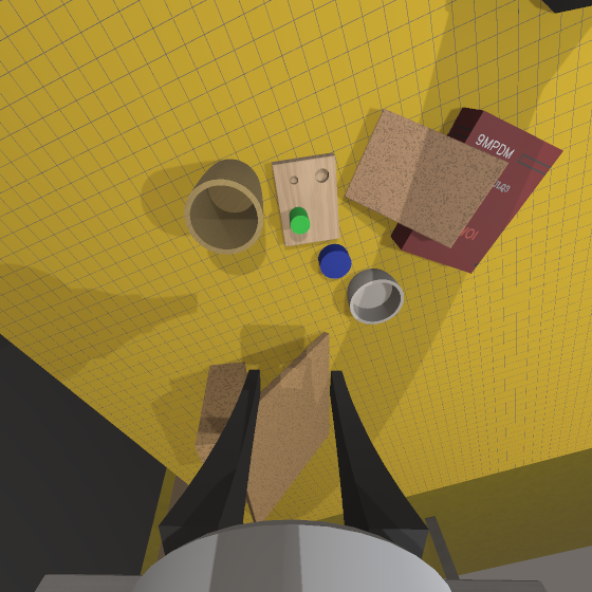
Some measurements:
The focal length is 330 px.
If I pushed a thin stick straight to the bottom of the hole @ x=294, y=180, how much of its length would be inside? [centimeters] 0.4
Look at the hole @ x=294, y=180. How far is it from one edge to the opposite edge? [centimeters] 0.6
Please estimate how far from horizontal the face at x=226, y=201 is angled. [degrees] 0
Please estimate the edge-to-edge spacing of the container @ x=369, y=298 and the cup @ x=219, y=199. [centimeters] 10.6
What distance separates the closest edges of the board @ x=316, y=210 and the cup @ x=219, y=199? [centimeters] 1.1
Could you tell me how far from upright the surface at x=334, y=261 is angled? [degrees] 90
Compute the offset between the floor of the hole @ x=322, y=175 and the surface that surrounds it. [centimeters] 0.6
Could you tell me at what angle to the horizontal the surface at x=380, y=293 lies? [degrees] 0
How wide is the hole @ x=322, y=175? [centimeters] 1.0
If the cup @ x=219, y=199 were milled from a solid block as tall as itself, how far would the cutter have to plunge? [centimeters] 6.1
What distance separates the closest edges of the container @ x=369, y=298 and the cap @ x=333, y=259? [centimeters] 1.3
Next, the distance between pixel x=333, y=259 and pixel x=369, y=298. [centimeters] 6.2
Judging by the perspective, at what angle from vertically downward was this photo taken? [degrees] 34
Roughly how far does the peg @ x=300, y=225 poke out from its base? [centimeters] 1.8
